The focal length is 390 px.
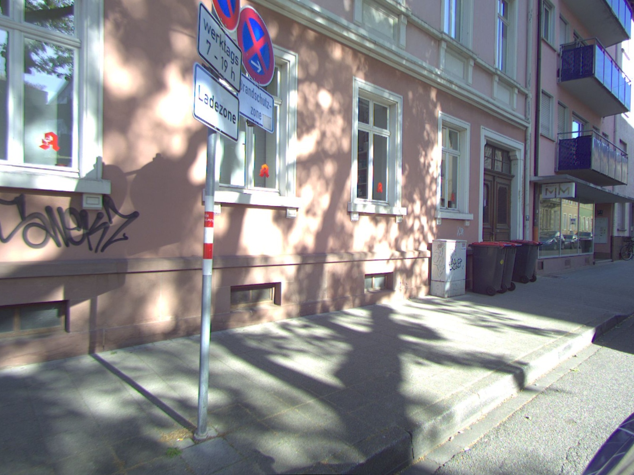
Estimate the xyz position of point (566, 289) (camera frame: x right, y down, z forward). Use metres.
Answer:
(5.77, 1.17, 9.13)

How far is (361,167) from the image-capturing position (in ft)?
25.5

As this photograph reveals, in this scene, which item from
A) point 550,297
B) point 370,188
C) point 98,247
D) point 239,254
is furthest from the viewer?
point 550,297

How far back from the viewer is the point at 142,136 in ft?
13.7

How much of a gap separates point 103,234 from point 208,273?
46.9 inches

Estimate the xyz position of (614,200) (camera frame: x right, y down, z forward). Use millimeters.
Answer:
(13315, -1603, 17695)

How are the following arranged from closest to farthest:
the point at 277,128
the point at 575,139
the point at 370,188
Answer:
the point at 277,128
the point at 370,188
the point at 575,139

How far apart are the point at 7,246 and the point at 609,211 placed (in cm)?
2148

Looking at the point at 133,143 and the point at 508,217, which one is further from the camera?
the point at 508,217

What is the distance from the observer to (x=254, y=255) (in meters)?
5.07

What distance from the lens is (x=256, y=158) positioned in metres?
5.88

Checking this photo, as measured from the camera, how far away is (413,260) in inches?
291

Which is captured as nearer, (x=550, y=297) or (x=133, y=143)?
(x=133, y=143)

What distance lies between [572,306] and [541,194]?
5.61 metres

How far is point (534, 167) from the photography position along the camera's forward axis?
1127cm

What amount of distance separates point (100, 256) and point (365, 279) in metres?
4.22

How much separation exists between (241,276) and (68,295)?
187 cm

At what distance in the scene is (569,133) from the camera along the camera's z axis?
44.1 feet

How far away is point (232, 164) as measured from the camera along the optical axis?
5.57 metres

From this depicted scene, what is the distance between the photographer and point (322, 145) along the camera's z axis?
5893mm

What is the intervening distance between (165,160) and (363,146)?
14.6 feet

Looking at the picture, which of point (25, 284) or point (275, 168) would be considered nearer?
point (25, 284)

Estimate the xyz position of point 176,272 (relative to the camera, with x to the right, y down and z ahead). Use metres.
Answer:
(-1.58, 0.37, 4.41)
